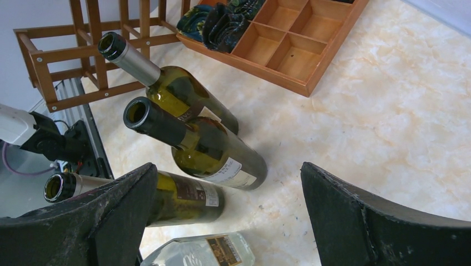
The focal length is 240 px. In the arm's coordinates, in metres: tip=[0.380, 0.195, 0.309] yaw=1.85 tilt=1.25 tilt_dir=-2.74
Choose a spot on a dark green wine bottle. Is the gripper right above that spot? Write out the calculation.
Dark green wine bottle: at (213, 156)
Spot straight below the gripper: (291, 204)
Offset right in the image ~ -0.059 m
Offset up in the image ~ 0.039 m
Image right, in the arm's axes = (cos(yaw), sin(yaw)) = (cos(1.85), sin(1.85)) = (-0.276, 0.961)
Image up, in the arm's axes = (-sin(yaw), cos(yaw)) = (-0.961, -0.276)
Move = offset right * image right + offset up * image up = -0.059 * (-0.276, 0.961) + 0.039 * (-0.961, -0.276) = (-0.021, -0.067) m
New position = tip + move = (0.380, 0.195) + (-0.021, -0.067) = (0.359, 0.128) m
Length of the move = sqrt((-0.021)**2 + (-0.067)**2) = 0.070 m
Lined up (within 0.02 m)? 0.070 >= 0.02, so no
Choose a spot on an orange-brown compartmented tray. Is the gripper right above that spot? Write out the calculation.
Orange-brown compartmented tray: at (285, 50)
Spot straight below the gripper: (291, 204)
Offset right in the image ~ 0.015 m (measured in the arm's xy plane; from this camera angle, the point appears left of the landing spot)
Offset up in the image ~ 0.288 m
Image right, in the arm's axes = (cos(yaw), sin(yaw)) = (cos(1.85), sin(1.85)) = (-0.276, 0.961)
Image up, in the arm's axes = (-sin(yaw), cos(yaw)) = (-0.961, -0.276)
Move = offset right * image right + offset up * image up = 0.015 * (-0.276, 0.961) + 0.288 * (-0.961, -0.276) = (-0.281, -0.065) m
New position = tip + move = (0.380, 0.195) + (-0.281, -0.065) = (0.099, 0.130) m
Length of the move = sqrt((-0.281)**2 + (-0.065)**2) = 0.288 m
Lined up (within 0.02 m)? 0.288 >= 0.02, so no
